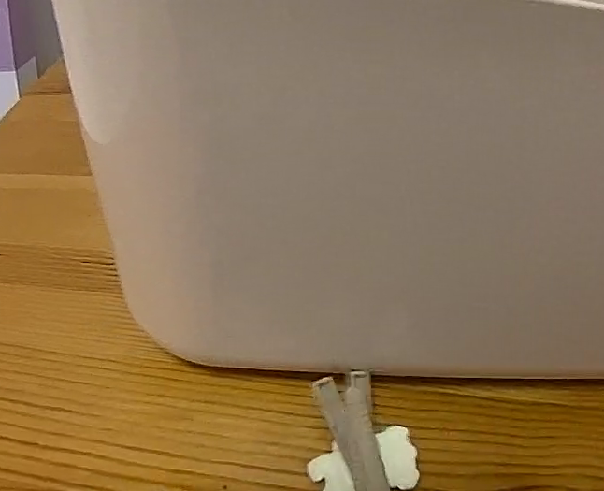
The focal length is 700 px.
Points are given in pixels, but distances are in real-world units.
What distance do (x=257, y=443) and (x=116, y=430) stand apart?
4.0 centimetres

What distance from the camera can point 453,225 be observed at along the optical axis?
0.15m

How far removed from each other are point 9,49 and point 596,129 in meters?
0.57

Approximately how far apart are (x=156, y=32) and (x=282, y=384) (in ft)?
0.37

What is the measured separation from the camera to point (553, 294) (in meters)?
0.16

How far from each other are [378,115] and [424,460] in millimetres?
96

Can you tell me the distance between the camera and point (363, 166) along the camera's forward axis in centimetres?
14.0

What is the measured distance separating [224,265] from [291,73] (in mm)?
53

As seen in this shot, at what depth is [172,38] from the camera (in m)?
0.12

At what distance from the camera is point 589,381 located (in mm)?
200

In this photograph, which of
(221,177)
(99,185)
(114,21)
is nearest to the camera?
(114,21)

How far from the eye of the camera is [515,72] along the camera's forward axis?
4.79 inches

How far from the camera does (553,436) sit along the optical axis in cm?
18.4

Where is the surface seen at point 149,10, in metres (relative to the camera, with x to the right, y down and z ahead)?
(-0.027, -0.043, 0.120)

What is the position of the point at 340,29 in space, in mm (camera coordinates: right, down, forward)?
(7, -38, 119)

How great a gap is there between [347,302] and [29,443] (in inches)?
3.81

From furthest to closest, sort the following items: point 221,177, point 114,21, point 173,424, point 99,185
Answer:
1. point 173,424
2. point 99,185
3. point 221,177
4. point 114,21

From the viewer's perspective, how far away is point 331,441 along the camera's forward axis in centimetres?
18.2

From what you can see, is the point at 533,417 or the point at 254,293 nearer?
the point at 254,293

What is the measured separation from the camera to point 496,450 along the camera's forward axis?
180mm

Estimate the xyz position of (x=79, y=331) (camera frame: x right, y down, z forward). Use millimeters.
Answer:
(-71, 26, 214)

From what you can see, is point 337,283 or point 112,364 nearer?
point 337,283

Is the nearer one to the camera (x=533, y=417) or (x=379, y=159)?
(x=379, y=159)
